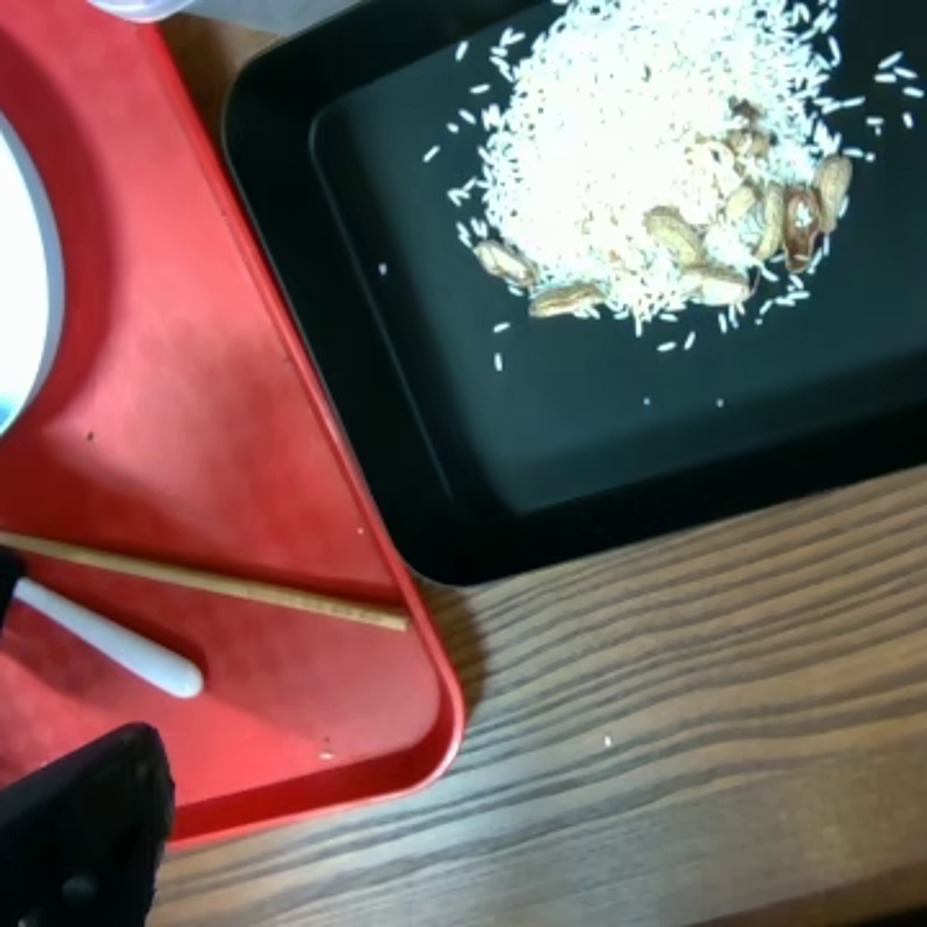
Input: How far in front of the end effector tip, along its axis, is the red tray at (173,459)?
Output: around 24.4 cm
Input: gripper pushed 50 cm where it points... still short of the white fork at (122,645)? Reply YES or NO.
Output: NO
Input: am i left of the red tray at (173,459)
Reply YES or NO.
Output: NO
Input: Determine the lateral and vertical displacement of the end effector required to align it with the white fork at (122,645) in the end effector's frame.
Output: left 20.2 cm, down 15.9 cm
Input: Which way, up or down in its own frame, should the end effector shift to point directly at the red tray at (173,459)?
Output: down
